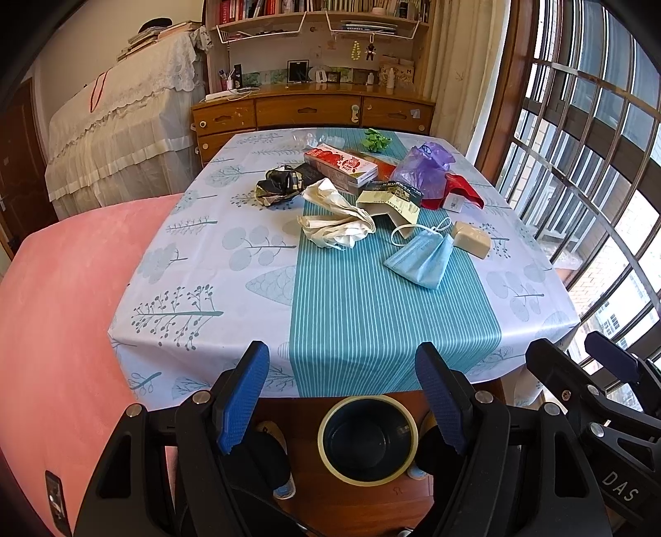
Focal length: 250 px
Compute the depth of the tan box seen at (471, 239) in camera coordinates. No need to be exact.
13 in
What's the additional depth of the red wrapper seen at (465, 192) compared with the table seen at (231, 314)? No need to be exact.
4 in
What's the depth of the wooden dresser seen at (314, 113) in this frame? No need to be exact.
39 in
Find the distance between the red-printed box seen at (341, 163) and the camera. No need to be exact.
16 in
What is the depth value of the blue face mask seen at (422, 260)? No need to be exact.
12 in
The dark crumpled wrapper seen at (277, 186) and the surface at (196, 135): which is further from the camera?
The surface at (196, 135)
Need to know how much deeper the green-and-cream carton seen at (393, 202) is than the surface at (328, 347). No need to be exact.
3 in
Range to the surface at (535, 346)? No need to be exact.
4 in
